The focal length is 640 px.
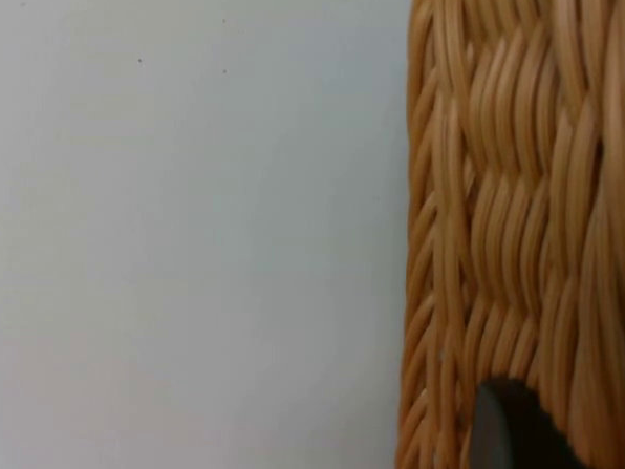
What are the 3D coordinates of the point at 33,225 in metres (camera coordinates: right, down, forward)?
(-0.083, -0.003, 0.193)

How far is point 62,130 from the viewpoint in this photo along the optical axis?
0.195 meters

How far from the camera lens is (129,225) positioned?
20.7 centimetres

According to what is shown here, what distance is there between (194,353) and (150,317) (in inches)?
0.85

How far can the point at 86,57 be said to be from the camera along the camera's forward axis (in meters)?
0.196

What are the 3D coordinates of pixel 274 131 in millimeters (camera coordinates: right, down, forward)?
(-14, -37, 232)

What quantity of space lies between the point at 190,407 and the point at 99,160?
0.089 m

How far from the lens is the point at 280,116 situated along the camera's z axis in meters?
0.233

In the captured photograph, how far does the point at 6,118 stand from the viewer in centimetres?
18.7

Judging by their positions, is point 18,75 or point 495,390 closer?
point 495,390

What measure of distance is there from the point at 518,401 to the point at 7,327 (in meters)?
0.151

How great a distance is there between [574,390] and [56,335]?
150 millimetres

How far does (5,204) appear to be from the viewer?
189 mm

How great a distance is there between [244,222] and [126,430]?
0.261ft

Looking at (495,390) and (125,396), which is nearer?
(495,390)

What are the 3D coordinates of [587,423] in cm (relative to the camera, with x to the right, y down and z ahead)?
(4.8, 3.3, 11.3)

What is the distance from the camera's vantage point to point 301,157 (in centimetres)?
23.9

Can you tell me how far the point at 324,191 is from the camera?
0.245 metres

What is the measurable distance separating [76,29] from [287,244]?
0.328 ft

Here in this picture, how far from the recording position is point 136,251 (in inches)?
8.20

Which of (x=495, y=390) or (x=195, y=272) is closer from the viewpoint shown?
(x=495, y=390)
